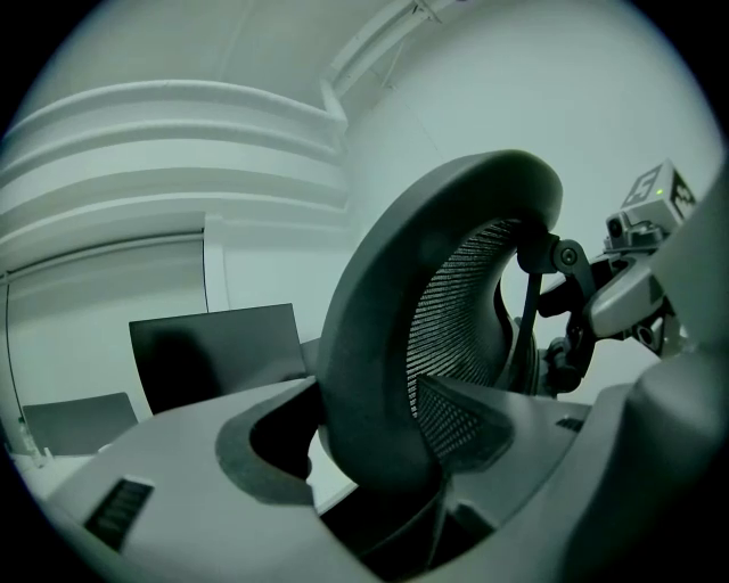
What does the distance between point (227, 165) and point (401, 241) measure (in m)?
1.145

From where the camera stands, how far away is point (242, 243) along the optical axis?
80.7 cm

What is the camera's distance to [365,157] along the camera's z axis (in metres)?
1.153

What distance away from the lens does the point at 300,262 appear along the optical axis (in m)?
1.032

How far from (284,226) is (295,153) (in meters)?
0.437

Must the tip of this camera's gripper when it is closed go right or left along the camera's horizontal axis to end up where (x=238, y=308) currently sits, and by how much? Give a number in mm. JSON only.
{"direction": "left", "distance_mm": 648}

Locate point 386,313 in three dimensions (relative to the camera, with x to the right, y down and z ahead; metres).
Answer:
(0.010, 0.010, 0.079)

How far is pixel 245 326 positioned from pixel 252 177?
2.778ft

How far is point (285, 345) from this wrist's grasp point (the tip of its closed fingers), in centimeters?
71.3

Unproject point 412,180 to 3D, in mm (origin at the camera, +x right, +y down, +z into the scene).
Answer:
(302, -706, 960)

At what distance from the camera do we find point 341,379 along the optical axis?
0.082 metres

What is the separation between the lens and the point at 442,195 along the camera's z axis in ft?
0.228

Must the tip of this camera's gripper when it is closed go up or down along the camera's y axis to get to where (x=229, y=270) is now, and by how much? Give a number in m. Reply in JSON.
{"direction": "up", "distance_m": 0.161}

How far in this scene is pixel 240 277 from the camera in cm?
78.5

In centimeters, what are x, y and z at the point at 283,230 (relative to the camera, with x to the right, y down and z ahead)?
(-51.2, -38.0, 98.0)

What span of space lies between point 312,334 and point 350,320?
101.7 cm

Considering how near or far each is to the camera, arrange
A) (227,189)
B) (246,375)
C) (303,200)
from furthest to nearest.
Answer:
(303,200) > (227,189) > (246,375)

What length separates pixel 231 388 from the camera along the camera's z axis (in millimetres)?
453

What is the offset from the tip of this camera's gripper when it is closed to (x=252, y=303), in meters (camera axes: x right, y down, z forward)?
(-0.599, 0.010, 0.695)

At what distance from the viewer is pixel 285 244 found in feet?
3.215

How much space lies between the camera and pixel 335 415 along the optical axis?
8.3 cm

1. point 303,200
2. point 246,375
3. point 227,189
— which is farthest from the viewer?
point 303,200

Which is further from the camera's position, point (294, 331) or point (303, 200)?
point (303, 200)

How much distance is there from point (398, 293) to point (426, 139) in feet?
4.151

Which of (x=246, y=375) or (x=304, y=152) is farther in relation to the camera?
(x=304, y=152)

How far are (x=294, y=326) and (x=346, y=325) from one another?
2.532 ft
